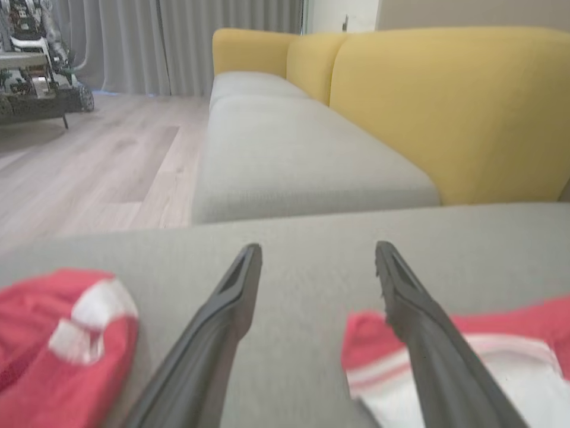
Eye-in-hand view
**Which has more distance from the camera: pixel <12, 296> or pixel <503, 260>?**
pixel <503, 260>

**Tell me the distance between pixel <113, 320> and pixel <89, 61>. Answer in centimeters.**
387.9 cm

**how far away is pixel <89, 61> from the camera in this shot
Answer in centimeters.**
317.2 cm

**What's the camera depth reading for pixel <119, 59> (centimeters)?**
319.8 cm

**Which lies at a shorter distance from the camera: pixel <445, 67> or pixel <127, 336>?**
pixel <127, 336>

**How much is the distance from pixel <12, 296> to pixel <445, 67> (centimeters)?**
86.9 cm

